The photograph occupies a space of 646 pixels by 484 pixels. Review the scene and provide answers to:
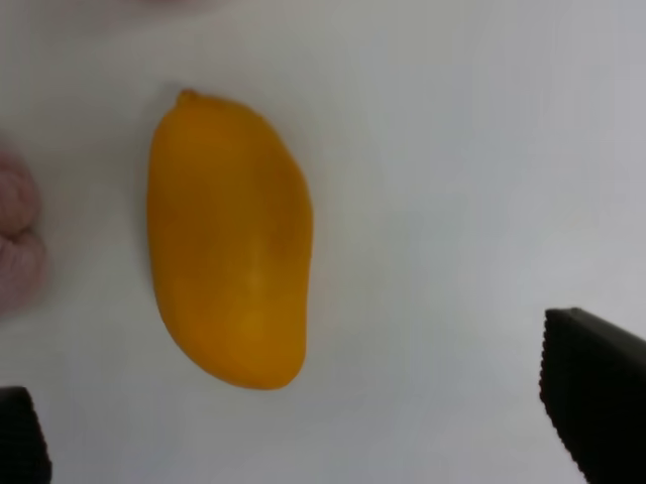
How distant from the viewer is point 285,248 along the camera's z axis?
0.255 metres

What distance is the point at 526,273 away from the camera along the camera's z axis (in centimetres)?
27.5

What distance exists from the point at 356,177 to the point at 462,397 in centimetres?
11.1

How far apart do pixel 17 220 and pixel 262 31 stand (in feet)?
0.449

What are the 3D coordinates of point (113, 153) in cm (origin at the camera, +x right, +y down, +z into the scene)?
(-9.8, -4.1, 28.7)

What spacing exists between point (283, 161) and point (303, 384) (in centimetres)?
10.5

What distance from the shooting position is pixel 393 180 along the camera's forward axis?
277mm

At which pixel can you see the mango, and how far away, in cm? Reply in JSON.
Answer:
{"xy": [229, 237], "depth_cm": 24.0}

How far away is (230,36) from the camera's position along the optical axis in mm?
279

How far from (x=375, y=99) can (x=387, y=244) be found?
65 mm

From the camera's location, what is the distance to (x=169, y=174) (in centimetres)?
23.9

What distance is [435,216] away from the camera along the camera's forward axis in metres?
0.276

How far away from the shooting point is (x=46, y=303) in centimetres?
29.4

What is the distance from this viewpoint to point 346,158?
27.8 centimetres

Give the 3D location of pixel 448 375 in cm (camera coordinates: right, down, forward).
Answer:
(5.6, 6.1, 28.2)
